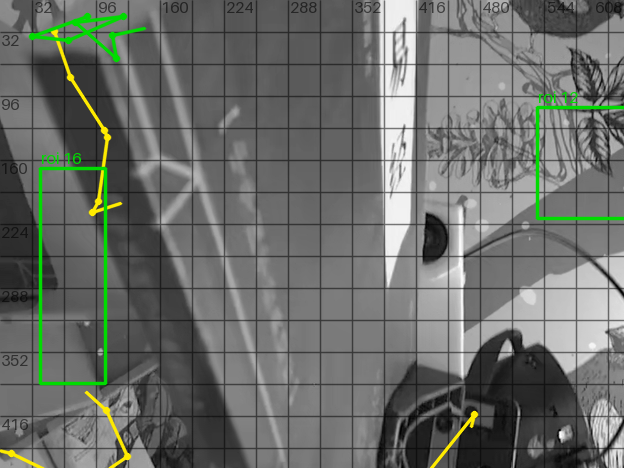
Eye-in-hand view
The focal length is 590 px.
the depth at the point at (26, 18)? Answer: 0.652 metres
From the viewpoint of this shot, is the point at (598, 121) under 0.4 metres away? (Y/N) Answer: N
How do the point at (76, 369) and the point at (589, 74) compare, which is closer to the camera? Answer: the point at (76, 369)
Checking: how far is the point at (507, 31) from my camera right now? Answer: 0.804 metres
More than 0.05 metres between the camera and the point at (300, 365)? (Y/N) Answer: Y
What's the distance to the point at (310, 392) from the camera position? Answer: 0.106 metres
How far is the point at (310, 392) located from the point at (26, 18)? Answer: 0.673 metres
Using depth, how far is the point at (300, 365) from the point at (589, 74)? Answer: 0.796 metres
